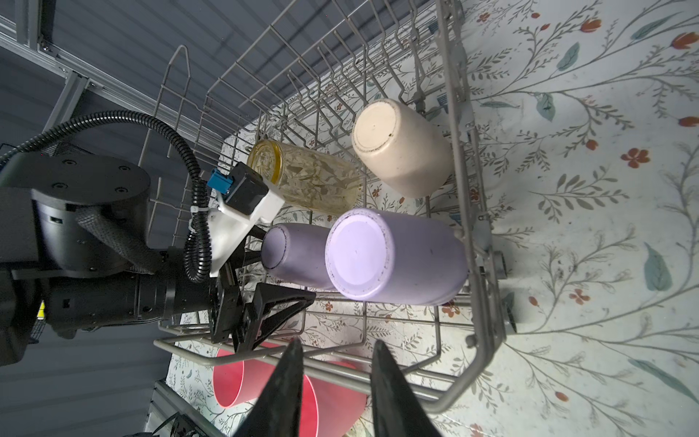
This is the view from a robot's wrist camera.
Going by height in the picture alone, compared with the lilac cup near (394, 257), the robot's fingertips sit lower.
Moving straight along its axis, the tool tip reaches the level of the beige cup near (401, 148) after 155 millimeters.
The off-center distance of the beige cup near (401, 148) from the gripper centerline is 60 millimeters to the right.
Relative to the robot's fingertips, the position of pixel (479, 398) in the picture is lower.
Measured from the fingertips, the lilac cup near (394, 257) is 75 millimeters away.
